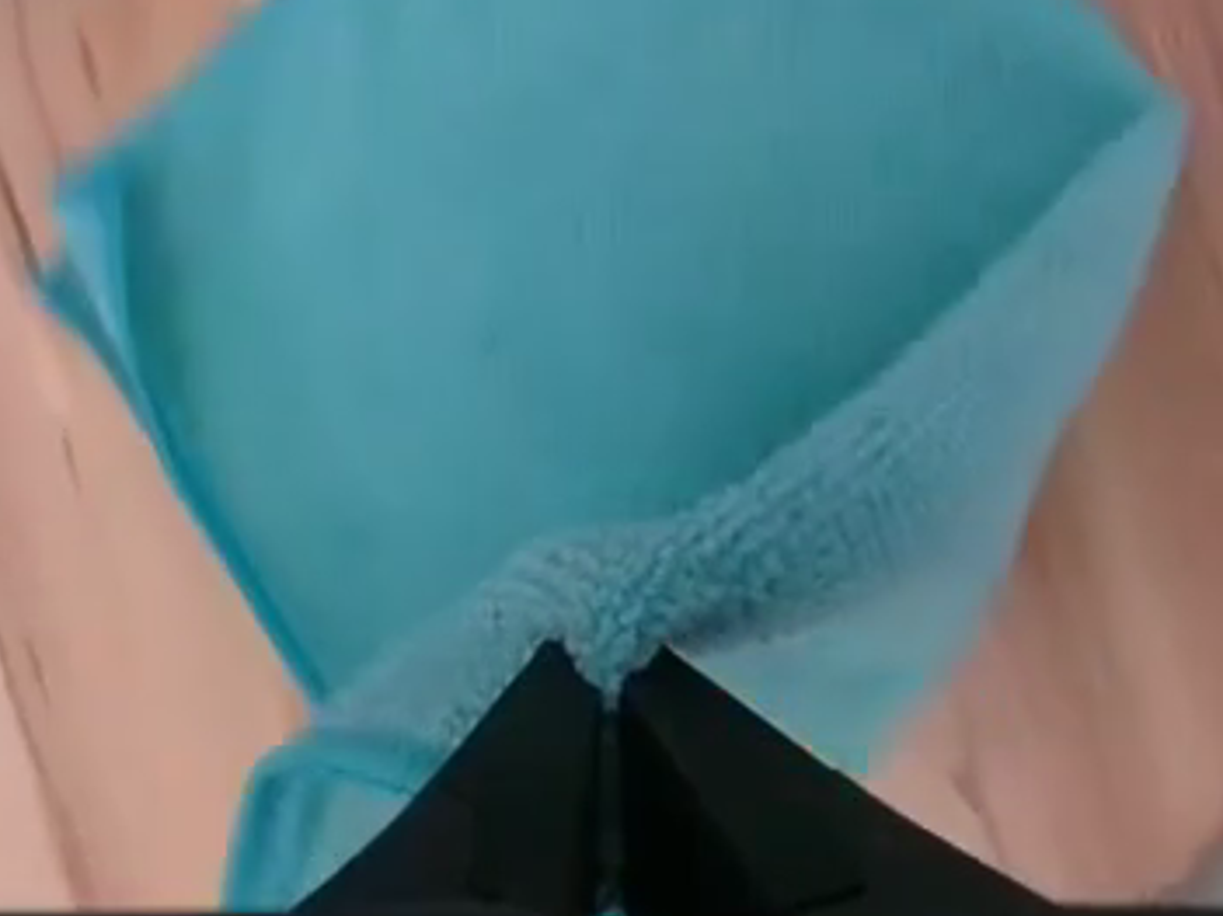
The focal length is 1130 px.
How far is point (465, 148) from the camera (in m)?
0.225
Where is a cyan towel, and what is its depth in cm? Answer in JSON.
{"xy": [590, 287], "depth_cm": 21.9}
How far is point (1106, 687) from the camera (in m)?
0.193
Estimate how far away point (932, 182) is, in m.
0.191
